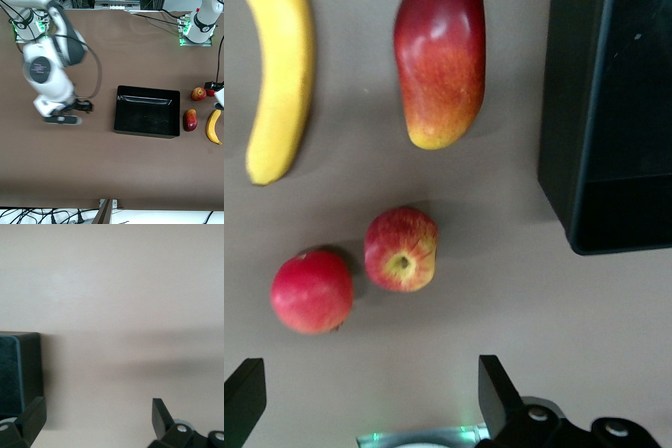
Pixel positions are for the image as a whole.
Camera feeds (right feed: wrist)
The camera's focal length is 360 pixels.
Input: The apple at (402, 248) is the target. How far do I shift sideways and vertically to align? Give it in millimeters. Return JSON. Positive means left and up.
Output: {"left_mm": -14, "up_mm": 33}
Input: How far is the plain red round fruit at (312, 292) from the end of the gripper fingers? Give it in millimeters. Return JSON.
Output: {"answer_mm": 173}
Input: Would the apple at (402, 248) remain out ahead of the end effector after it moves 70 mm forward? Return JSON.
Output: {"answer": true}
